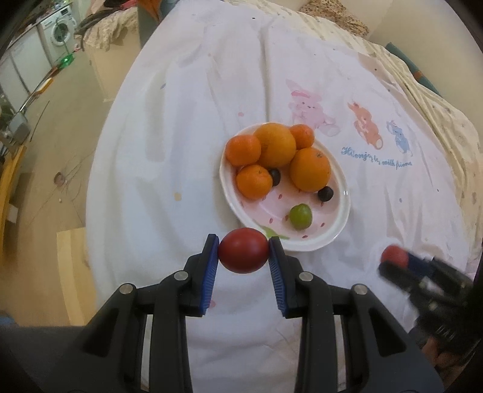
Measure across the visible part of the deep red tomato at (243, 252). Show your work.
Real size ≈ 2.8 cm
Edge pixels: (243, 227), (243, 274)
Size in pixels = 274 − 227 = 47 px
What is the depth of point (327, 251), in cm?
23.5
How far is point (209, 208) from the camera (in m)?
0.213
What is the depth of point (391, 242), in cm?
25.7
